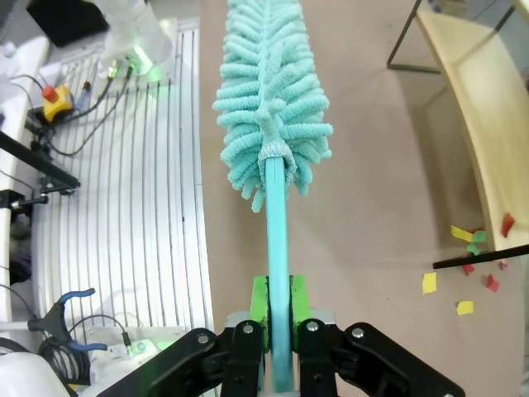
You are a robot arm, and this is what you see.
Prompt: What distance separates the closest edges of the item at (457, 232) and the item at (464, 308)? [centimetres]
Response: 11 cm

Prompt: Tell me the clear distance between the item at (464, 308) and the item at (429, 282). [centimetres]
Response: 6 cm

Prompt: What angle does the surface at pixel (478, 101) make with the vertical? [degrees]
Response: 89°

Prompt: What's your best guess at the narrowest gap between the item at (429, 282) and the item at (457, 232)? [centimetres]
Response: 8 cm

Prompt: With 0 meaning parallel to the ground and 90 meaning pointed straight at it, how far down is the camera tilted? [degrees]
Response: 76°

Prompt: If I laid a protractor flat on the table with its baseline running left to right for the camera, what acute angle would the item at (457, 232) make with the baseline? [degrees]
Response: 21°

